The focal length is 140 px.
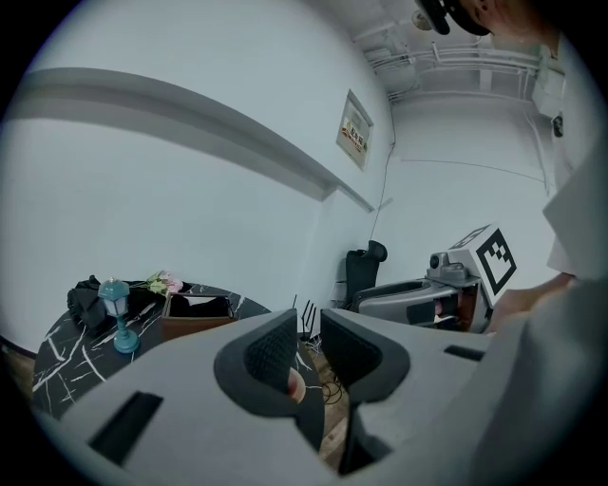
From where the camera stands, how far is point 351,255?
1.160 m

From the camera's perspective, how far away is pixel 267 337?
6.9 cm

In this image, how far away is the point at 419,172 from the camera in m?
1.153

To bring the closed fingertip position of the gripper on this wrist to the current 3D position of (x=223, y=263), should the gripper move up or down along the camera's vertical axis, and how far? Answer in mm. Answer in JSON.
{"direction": "down", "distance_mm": 61}

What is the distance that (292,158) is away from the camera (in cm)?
75.7

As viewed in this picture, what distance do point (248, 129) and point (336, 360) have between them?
0.784 metres

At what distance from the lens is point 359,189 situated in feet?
3.581

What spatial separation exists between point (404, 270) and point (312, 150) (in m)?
1.276

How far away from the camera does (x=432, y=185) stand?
1067mm

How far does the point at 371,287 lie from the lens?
50.20 inches

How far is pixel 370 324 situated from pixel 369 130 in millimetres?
1604

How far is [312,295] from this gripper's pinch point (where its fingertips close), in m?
1.113

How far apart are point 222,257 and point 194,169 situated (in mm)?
424

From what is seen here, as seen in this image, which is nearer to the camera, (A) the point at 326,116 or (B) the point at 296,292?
(A) the point at 326,116

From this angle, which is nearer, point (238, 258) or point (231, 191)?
point (231, 191)

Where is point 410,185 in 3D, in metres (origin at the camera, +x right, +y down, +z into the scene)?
(1.070, -0.562, 1.209)

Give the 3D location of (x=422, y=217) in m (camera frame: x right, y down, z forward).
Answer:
(1.101, -0.217, 1.123)

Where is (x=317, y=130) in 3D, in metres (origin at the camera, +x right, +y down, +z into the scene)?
(0.067, -0.608, 0.671)

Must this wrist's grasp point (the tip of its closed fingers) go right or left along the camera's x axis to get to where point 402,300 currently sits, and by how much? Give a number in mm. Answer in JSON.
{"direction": "right", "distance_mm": 83}

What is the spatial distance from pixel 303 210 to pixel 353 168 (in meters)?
0.508

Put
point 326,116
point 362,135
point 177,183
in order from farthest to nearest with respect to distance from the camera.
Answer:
1. point 362,135
2. point 326,116
3. point 177,183

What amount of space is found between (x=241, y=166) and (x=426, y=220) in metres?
1.523

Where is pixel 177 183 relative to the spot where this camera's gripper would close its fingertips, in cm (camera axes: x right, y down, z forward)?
(-52.6, -28.4, 33.0)

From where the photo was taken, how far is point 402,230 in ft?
4.055

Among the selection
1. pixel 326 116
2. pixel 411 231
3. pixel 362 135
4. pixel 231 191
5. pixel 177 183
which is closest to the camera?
pixel 177 183

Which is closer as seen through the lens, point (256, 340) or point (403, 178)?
point (256, 340)

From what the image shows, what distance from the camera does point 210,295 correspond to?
39.7cm
